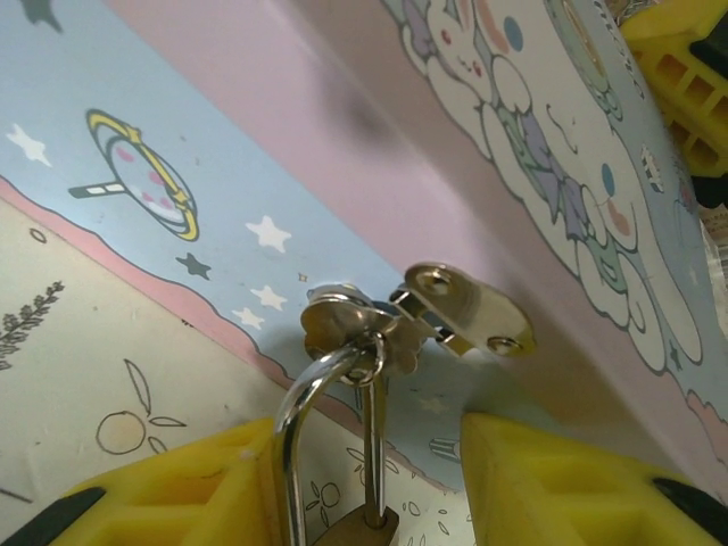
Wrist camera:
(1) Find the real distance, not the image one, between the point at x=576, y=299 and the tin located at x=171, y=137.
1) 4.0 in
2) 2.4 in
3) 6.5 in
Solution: 2
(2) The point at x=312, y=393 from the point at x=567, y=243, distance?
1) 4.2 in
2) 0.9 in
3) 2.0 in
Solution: 3
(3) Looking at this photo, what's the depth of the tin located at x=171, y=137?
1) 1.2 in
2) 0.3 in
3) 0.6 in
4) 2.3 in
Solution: 4
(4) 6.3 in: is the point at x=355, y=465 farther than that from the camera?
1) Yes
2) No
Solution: 2
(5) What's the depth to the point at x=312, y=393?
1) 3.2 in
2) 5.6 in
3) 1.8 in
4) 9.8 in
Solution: 1
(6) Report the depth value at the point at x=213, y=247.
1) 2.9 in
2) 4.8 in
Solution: 1
